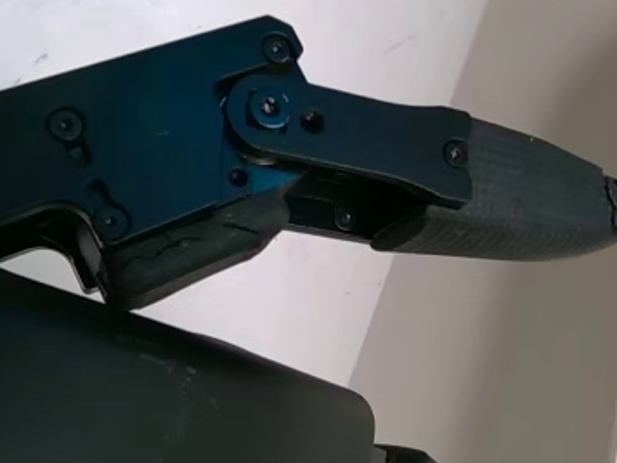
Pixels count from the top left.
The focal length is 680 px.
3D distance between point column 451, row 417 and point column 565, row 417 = 117 millimetres.
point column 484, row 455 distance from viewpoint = 701 millimetres.
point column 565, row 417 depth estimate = 700 millimetres.
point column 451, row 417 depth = 728 millimetres.
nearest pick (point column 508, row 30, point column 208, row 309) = Point column 208, row 309.
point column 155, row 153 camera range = 84 millimetres.
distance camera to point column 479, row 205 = 98 millimetres.
